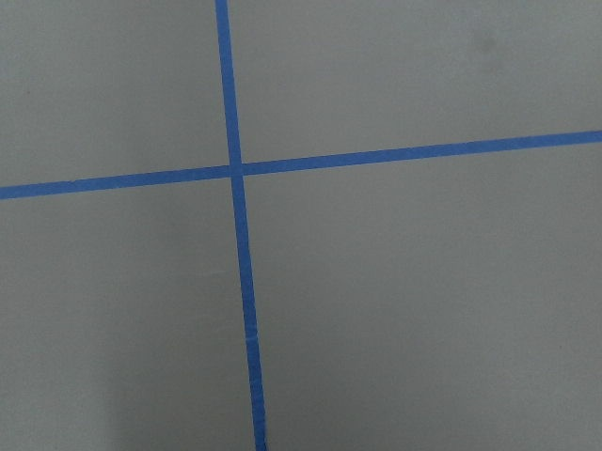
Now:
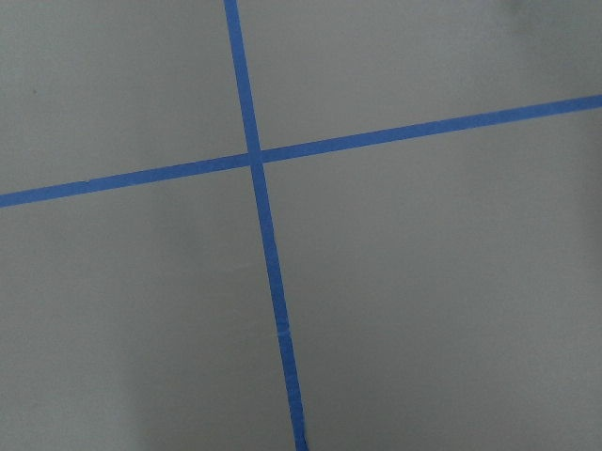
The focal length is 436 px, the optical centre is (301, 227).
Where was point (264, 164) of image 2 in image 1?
[244, 177]
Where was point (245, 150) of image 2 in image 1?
[227, 163]
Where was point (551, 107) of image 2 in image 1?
[515, 142]
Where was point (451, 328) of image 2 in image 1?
[411, 343]
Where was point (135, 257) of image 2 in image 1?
[114, 258]
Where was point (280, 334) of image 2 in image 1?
[248, 339]
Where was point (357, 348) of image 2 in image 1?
[321, 357]
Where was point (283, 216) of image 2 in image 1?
[259, 227]
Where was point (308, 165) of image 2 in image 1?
[286, 181]
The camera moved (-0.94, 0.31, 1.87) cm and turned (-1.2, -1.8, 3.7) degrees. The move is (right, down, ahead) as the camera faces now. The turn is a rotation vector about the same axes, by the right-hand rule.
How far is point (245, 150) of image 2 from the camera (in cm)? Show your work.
Match in image 1: (227, 163)
Lens distortion: small
With the camera's turn undone = (227, 163) rotated by (1.2, 1.8, -3.7) degrees = (237, 158)
Shift in x = 237 − 245 = -8 px, too small to triangulate
Estimated depth ≈ 34.2 cm
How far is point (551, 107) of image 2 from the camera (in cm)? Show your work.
Match in image 1: (515, 142)
Lens distortion: small
With the camera's turn undone = (515, 142) rotated by (1.2, 1.8, -3.7) degrees = (527, 117)
Shift in x = 527 − 551 = -24 px
Pixels from centre = 527 − 301 = 226 px
Depth = (focal length × move right − pixels from centre × move ahead) ÷ shift = (436 × (-0.94) − 226 × 1.87) ÷ (-24) = (-409.84 − 422.62) ÷ (-24) = -832.46 ÷ (-24) = 34.7 cm
